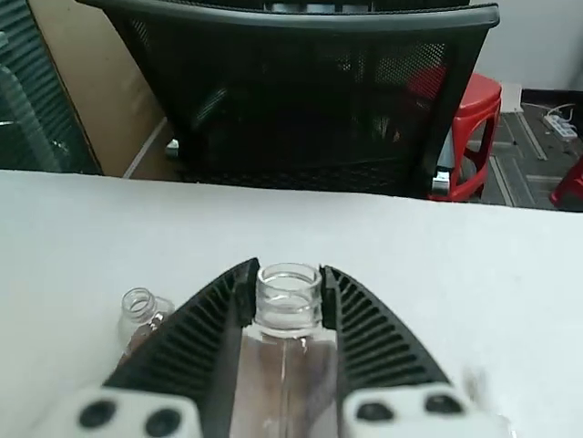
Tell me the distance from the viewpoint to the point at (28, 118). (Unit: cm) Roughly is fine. The camera is 118 cm from the point at (28, 118).
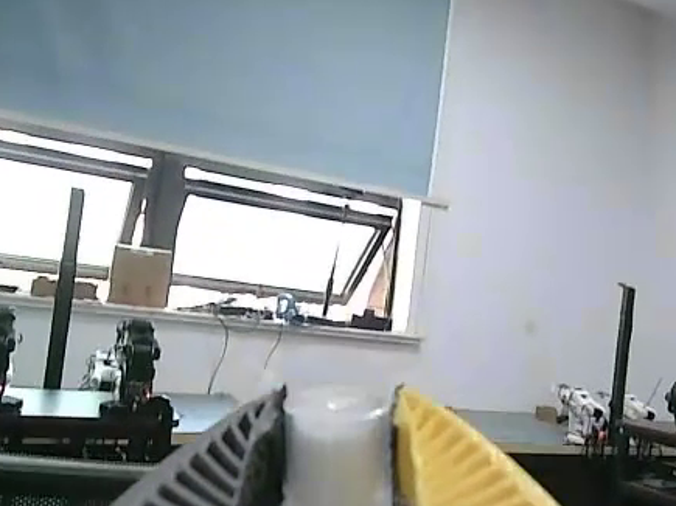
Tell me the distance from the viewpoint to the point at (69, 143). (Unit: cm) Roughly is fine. The camera is 225 cm from the point at (69, 143).
